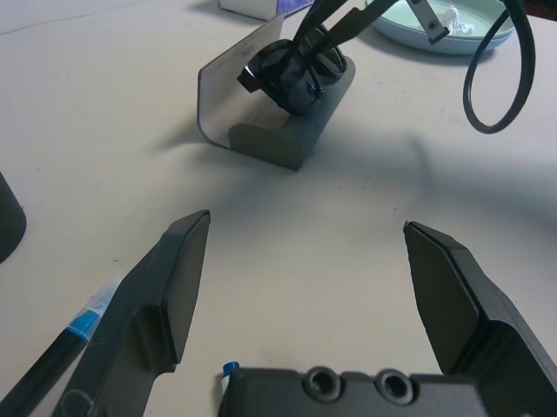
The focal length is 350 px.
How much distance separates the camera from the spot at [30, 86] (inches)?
13.5 inches

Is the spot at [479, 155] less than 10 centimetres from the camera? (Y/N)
N

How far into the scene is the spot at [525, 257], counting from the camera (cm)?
21.9 centimetres

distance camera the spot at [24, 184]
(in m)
0.250 metres

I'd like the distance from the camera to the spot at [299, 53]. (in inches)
10.7 inches

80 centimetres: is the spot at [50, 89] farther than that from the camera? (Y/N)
N

